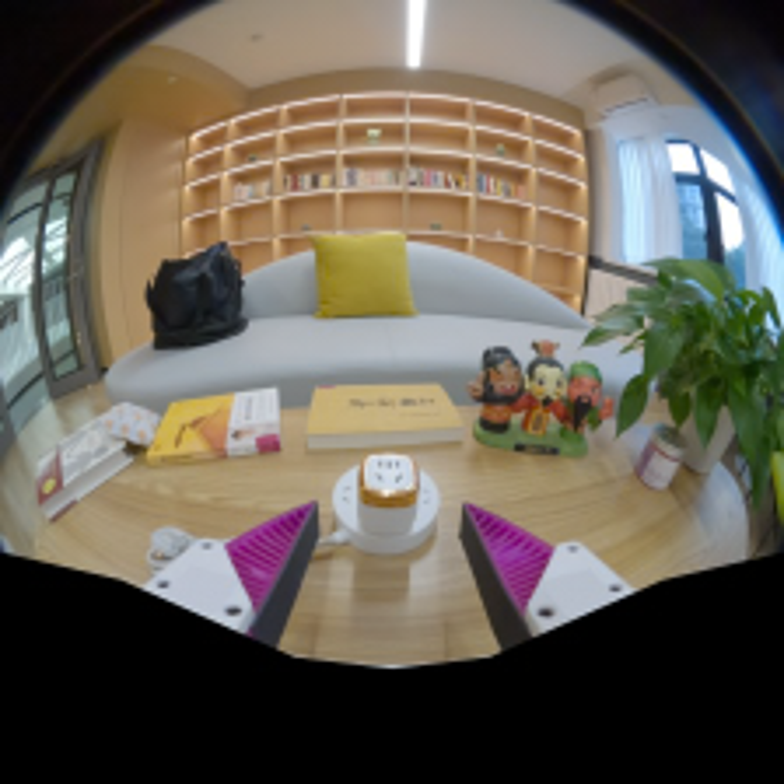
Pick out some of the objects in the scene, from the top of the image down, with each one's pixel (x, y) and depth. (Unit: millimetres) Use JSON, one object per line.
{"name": "wooden bookshelf", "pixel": [498, 183], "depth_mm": 2163}
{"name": "yellow pillow", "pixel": [358, 274], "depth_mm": 1133}
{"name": "black bag", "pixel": [197, 299], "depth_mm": 803}
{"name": "light gray sofa", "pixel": [467, 306], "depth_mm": 1265}
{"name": "colorful figurine", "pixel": [544, 379], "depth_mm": 352}
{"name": "colorful figurine", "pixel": [586, 383], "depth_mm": 345}
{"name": "colorful figurine", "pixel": [498, 386], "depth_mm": 363}
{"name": "yellow hardcover book", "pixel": [337, 414], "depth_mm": 406}
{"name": "yellow hardcover book", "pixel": [246, 421], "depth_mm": 389}
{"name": "white round power strip", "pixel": [365, 526], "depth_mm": 221}

